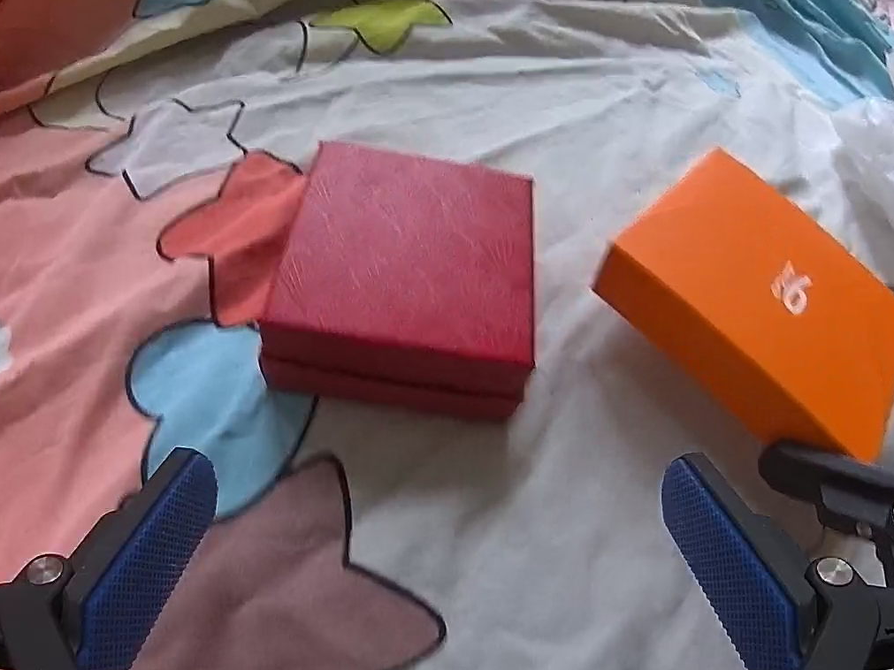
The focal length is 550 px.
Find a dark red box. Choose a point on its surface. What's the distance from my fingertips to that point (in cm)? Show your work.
Where the fingertips would meet: pixel (437, 443), depth ≈ 13.1 cm
Dark red box: pixel (402, 287), depth ≈ 13.2 cm
Ahead = object depth - fingertip depth = 13.2 - 13.1 = 0.1 cm
Right of the fingertips ≈ -0.8 cm
Down from the fingertips ≈ -3.8 cm
Distance = √(ahead² + right² + down²) = √(0.1² + (-0.8)² + (-3.8)²) = 3.9 cm
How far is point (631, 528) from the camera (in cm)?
13.7
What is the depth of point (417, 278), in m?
0.13
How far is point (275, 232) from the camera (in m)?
0.17
